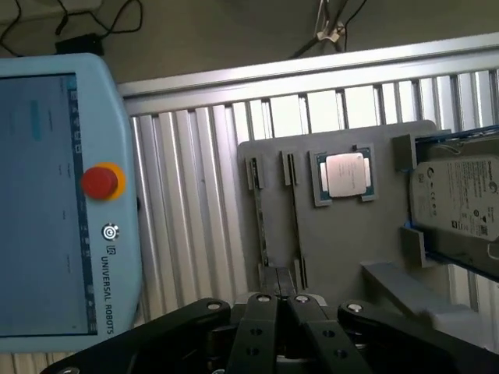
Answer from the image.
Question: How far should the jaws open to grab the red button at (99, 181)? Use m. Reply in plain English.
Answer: 0.031 m wide.

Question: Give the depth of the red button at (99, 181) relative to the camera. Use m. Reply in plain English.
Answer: The red button at (99, 181) sits about 0.278 m away.

